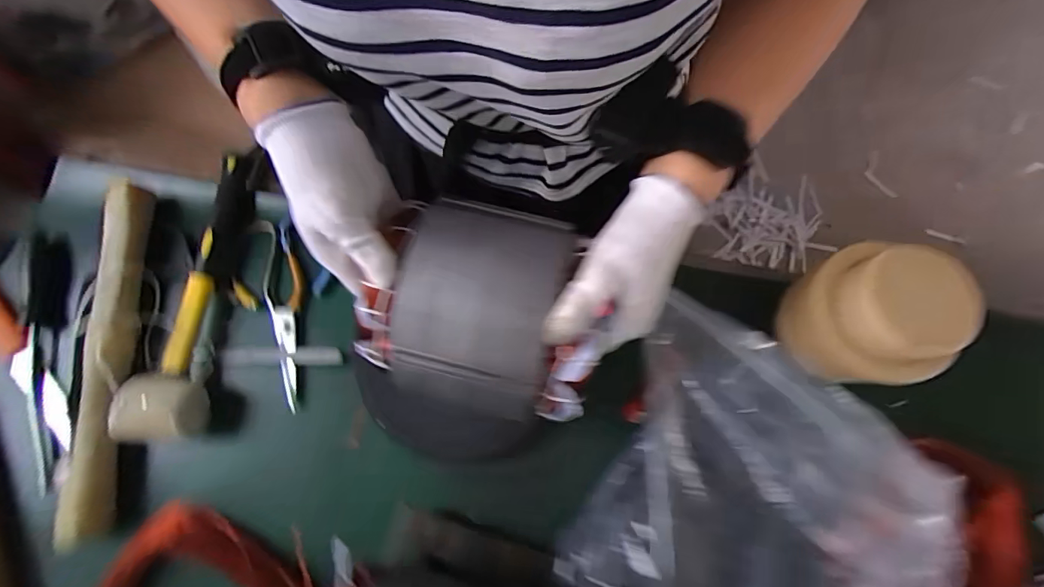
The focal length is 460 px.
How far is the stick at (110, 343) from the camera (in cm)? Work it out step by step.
Opposite edges: (139, 185), (80, 543)
True size ≈ 32.4 cm
Apparent size = √((139 − 80)² + (543 − 185)²) = 363 px
Distance = focal length × true size ÷ apparent size = 460 × 32.4 ÷ 363 = 41.1 cm
